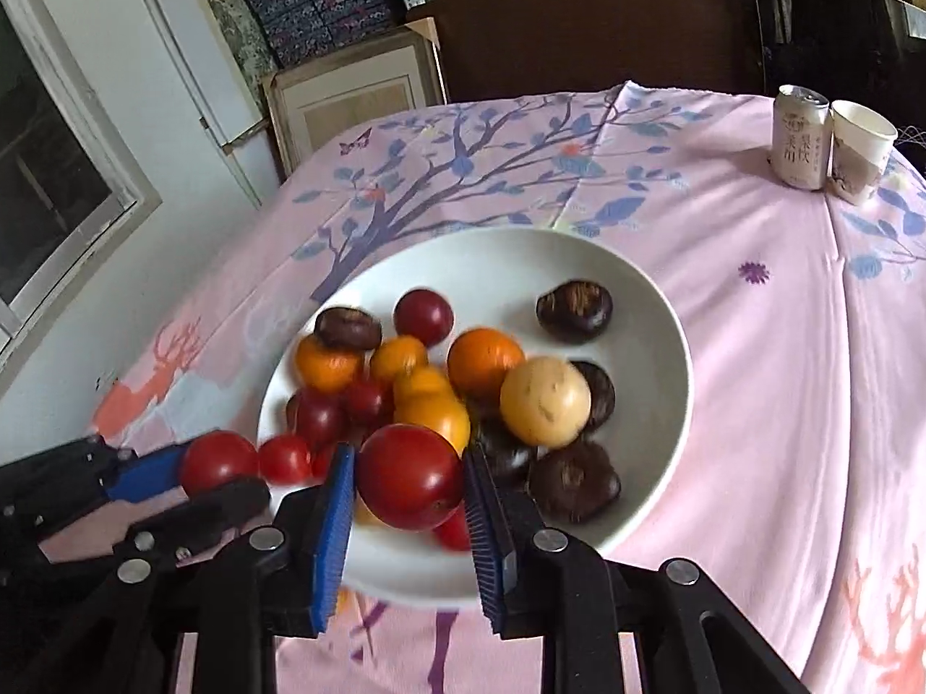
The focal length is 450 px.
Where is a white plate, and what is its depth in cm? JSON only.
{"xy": [493, 277], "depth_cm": 31.7}
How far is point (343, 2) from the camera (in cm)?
111.3
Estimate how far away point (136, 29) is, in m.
0.927
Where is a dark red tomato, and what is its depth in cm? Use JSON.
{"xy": [408, 476], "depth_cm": 11.1}
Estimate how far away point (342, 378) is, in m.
0.280
